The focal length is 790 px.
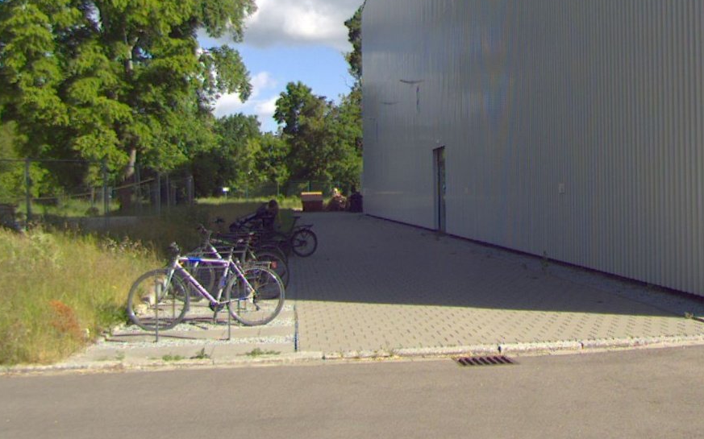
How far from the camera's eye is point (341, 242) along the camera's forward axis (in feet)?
76.7

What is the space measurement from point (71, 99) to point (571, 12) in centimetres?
3374

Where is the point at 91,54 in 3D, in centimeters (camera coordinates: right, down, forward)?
(-1340, -828, 4217)

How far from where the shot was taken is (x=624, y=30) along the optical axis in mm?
11581

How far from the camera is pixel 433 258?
54.4 feet

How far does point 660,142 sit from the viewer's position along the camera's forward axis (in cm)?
1056

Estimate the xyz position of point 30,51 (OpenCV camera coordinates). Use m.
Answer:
(-17.36, -8.82, 44.55)

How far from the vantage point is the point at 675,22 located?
9974 mm

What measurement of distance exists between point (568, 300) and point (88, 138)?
36501 millimetres

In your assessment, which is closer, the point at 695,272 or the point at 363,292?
the point at 695,272

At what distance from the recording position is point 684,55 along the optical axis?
32.2ft

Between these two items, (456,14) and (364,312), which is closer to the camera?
(364,312)

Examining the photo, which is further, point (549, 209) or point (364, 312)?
point (549, 209)

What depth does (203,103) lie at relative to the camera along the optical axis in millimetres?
65656

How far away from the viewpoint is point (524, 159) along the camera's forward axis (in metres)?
16.9

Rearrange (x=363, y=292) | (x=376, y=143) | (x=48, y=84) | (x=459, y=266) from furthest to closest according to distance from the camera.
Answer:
(x=376, y=143)
(x=48, y=84)
(x=459, y=266)
(x=363, y=292)

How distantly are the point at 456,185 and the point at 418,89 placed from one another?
24.9 ft

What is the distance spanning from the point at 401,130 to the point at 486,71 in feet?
51.9

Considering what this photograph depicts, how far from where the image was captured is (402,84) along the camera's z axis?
115ft

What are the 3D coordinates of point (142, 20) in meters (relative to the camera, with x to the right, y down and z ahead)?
(-11.65, -10.75, 45.29)

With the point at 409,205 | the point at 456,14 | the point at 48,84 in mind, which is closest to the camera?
the point at 456,14

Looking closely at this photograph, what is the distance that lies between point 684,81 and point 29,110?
39364 mm

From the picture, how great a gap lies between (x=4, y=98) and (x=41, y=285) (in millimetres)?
45211
